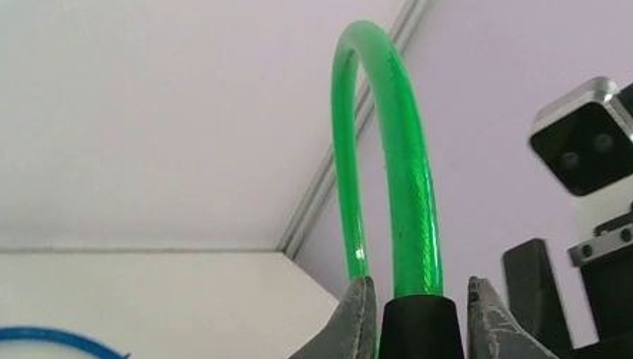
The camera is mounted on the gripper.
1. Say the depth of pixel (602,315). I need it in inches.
9.7 inches
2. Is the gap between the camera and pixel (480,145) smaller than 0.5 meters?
no
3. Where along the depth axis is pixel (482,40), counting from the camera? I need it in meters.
0.916 meters
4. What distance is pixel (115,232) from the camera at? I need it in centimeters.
82.7 centimeters
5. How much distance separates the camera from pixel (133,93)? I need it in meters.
0.743 meters
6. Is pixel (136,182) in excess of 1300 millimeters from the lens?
no
